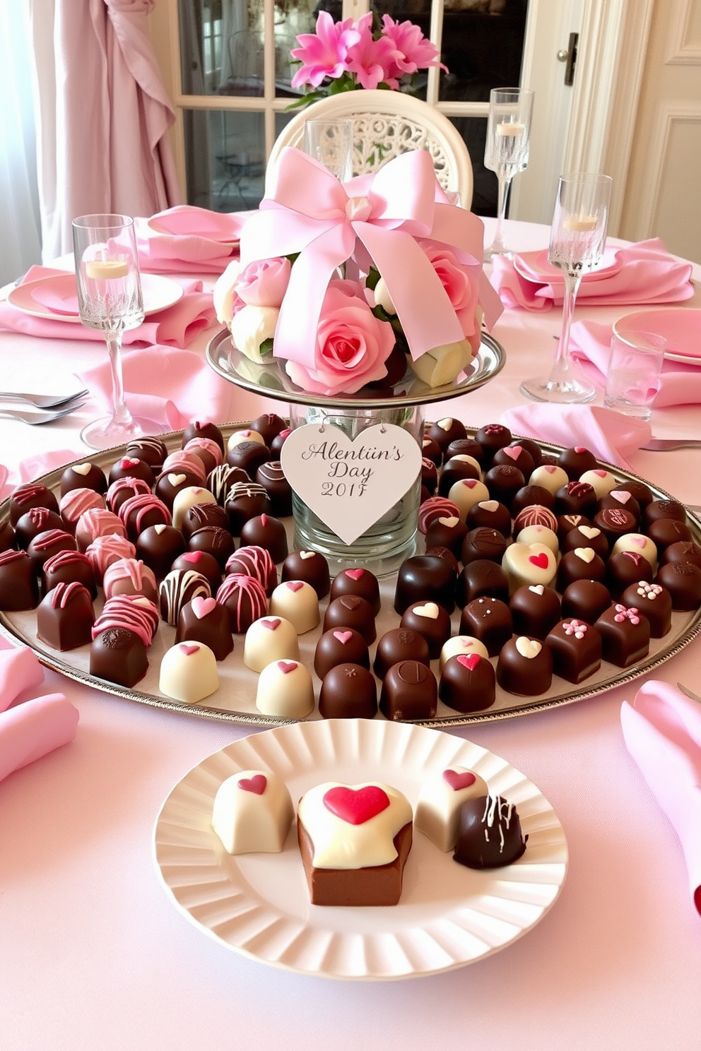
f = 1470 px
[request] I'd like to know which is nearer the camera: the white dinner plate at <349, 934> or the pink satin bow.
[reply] Pretty sure it's the white dinner plate.
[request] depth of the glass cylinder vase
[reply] Somewhere near 0.981 m.
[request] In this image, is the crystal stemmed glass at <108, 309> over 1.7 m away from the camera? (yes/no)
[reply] No.
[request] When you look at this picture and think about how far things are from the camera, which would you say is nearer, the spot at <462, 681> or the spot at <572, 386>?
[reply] The spot at <462, 681>.
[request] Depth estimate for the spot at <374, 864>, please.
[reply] Roughly 0.714 m from the viewpoint.
